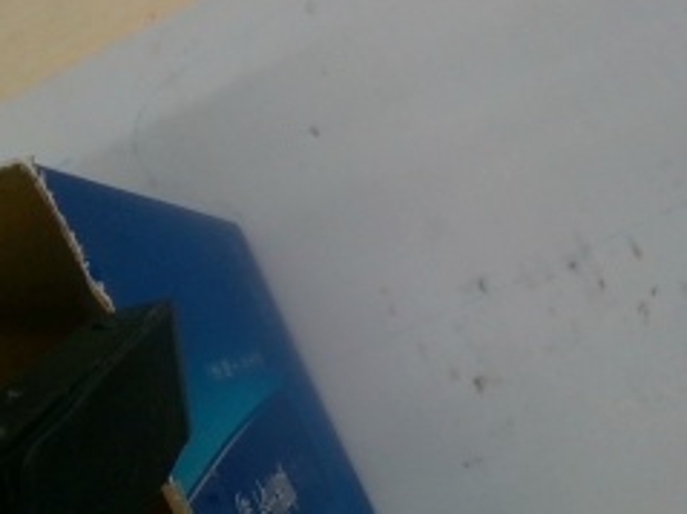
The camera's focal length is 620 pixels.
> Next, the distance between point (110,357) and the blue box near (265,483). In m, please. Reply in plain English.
Point (110,357) and the blue box near (265,483) are 0.16 meters apart.
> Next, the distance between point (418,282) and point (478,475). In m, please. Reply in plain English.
Point (418,282) and point (478,475) are 0.10 meters apart.
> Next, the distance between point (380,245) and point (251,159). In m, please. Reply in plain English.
Point (380,245) and point (251,159) are 0.08 meters apart.
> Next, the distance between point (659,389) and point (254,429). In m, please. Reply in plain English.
Point (659,389) and point (254,429) are 0.20 meters apart.
